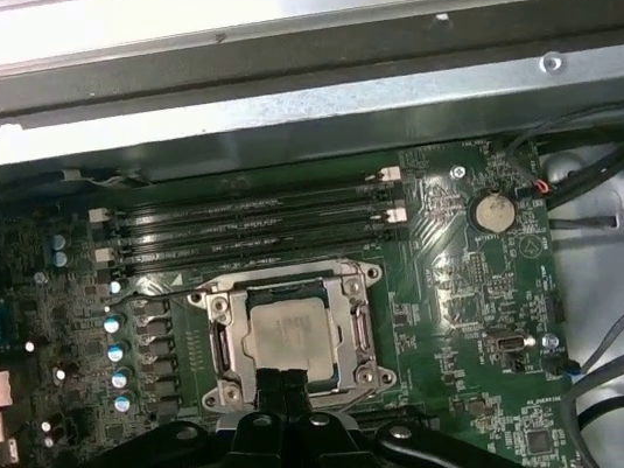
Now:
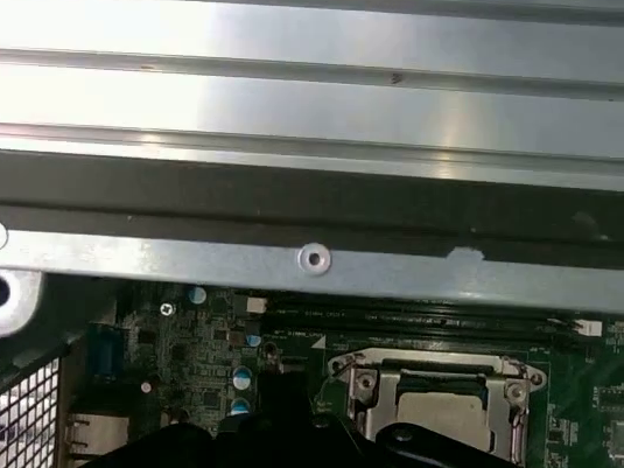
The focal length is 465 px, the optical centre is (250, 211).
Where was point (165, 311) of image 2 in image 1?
[38, 279]
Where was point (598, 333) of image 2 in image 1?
[404, 217]
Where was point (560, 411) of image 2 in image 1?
[400, 297]
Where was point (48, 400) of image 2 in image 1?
out of view
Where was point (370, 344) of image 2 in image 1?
[220, 272]
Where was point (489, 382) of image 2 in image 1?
[326, 283]
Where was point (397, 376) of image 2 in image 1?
[244, 293]
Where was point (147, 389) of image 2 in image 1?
[31, 347]
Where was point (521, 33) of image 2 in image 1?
out of view
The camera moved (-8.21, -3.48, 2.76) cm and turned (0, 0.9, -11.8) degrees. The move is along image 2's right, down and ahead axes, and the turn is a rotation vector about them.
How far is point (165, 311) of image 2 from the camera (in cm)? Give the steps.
Same point in image 1: (38, 279)
Lens distortion: small
Without the rotation = (38, 279) rotated by (0, -0.9, 11.8) degrees = (20, 234)
Parallax in x = 20 - 165 = -145 px
Pixels from centre = 20 - 250 = -230 px
Depth = (focal length * move right - pixels from centre * move ahead) / parallax = (465 * (-8.21) - (-230) * 2.76) / (-145) = (-3817.65 - (-634.8)) / (-145) = -3182.85 / (-145) = 22.0 cm
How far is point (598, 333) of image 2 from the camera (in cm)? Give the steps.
Same point in image 1: (404, 217)
Lens distortion: too large to triangulate
Depth by eye ~ 19.9 cm
